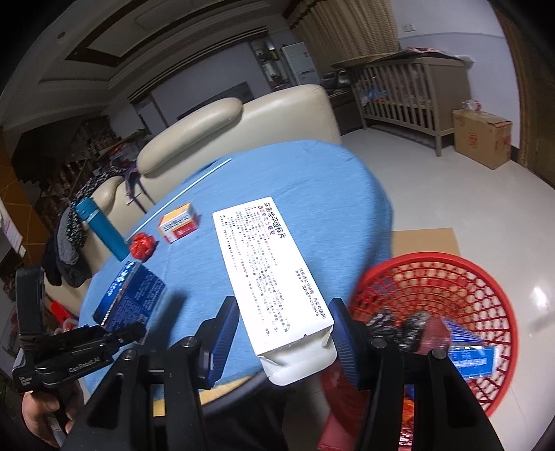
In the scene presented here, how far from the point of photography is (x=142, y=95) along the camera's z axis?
9.766ft

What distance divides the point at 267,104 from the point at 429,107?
53.56 inches

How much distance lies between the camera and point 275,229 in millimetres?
136

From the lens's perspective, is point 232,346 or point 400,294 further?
point 400,294

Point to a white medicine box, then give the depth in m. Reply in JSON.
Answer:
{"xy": [271, 273], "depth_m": 0.119}

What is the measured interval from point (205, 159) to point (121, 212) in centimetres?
51.1

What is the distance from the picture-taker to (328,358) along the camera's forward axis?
0.348 ft

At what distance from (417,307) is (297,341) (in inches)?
10.89

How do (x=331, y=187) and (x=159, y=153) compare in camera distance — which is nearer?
(x=331, y=187)

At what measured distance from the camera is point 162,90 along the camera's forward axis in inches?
122.60

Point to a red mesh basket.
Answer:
(486, 295)

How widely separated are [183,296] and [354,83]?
264.4 centimetres

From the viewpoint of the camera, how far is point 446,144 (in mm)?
1364

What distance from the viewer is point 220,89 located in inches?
136.92

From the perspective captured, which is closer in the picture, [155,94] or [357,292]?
[357,292]

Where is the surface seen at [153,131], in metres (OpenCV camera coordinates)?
(-2.733, -2.440, 3.566)

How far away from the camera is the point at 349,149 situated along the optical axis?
1.963 m

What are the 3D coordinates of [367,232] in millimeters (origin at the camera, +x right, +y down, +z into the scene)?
(105, -14, 242)

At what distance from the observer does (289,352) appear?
102 millimetres
